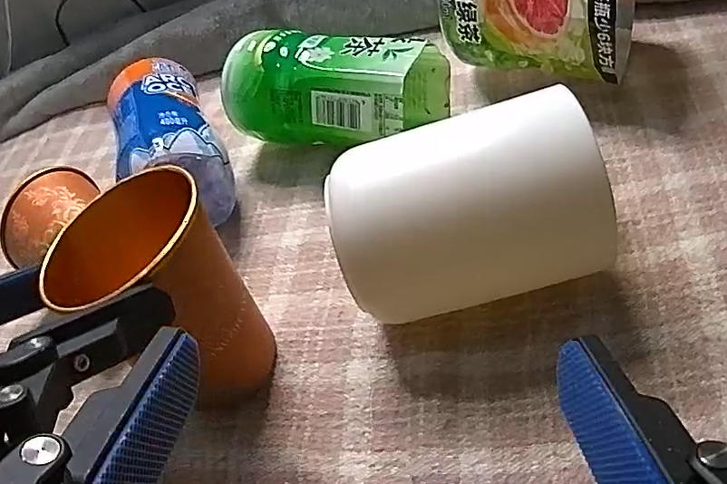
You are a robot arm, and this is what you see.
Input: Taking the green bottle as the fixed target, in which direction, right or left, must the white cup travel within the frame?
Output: Left.
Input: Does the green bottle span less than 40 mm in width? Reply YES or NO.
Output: NO.
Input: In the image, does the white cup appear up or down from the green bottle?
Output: Down.
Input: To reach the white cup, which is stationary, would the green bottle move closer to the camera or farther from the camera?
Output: Closer.
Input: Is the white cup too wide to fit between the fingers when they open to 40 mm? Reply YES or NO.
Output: YES.
